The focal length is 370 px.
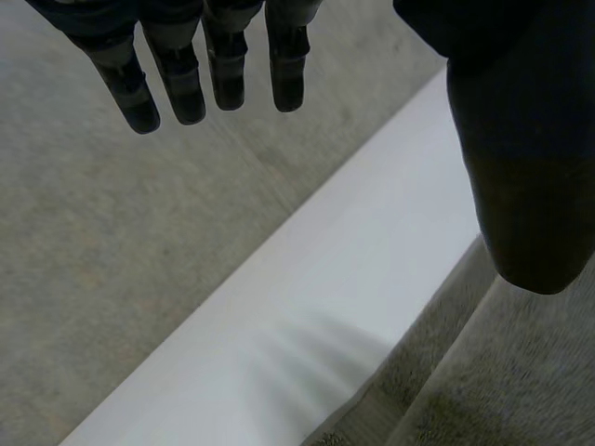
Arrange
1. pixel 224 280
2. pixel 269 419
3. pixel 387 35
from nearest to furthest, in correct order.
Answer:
pixel 269 419
pixel 224 280
pixel 387 35

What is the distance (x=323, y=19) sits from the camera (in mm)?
679

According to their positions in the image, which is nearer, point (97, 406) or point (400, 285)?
point (400, 285)

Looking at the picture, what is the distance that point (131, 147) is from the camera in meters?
0.539

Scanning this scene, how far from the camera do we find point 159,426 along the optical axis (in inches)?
14.66

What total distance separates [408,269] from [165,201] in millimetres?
393

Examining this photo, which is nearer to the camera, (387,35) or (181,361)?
(181,361)

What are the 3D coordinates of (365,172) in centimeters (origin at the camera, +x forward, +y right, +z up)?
(59.5, 11.0, 8.8)

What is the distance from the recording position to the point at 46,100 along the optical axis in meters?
0.489

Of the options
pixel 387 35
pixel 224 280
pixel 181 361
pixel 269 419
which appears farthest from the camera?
pixel 387 35

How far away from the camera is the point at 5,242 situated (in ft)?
1.559

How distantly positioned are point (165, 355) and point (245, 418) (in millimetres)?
258

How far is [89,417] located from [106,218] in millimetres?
285

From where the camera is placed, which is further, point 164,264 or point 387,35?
point 387,35

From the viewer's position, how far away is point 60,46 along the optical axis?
0.495m

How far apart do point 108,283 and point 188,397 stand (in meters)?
0.239

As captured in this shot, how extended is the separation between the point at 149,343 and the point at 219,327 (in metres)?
0.159

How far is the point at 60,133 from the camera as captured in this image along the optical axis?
0.498 metres

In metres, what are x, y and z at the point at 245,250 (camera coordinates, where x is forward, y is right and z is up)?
(0.624, -0.089, -0.041)

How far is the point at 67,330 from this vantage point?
0.511 meters

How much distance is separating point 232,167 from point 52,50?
29.1 cm

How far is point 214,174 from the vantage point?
0.596 meters

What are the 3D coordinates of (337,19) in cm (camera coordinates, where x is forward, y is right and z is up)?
(69.4, 7.6, 39.5)
